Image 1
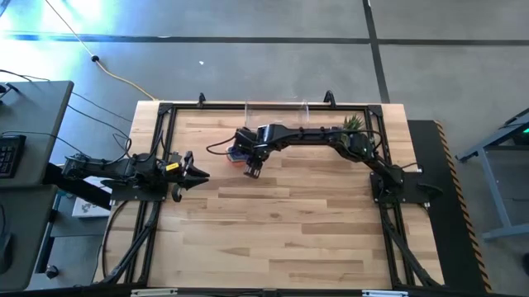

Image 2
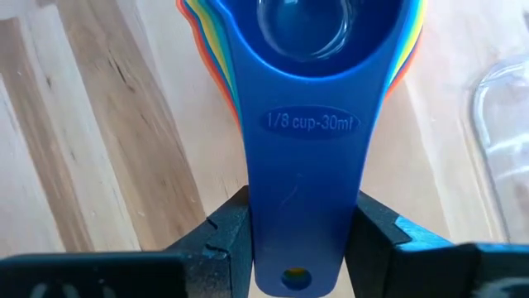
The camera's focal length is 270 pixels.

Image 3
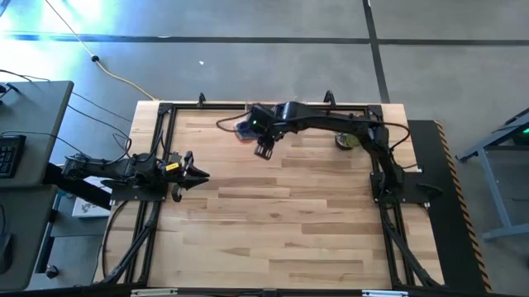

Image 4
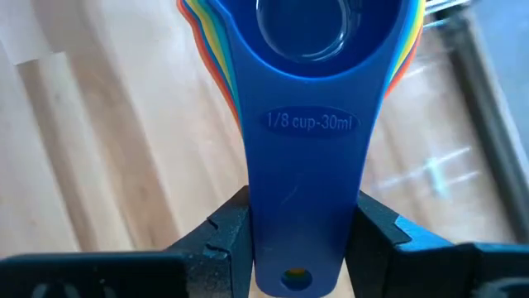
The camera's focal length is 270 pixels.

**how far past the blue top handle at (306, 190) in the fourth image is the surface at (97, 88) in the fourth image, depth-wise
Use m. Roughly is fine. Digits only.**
0.17

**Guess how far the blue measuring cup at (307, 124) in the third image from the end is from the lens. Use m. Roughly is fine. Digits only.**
0.07

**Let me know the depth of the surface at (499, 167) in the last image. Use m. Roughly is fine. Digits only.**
0.27

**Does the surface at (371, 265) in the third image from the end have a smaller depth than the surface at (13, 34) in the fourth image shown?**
yes

